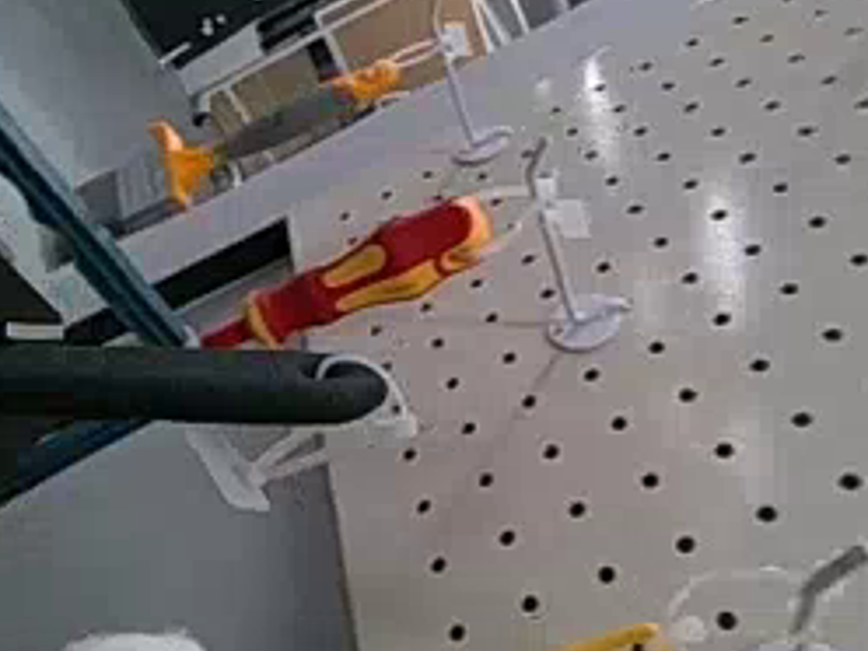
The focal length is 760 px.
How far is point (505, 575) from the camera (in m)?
0.283
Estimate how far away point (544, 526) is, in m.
0.289
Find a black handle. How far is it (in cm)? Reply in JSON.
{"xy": [36, 379], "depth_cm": 12.6}
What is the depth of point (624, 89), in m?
0.444
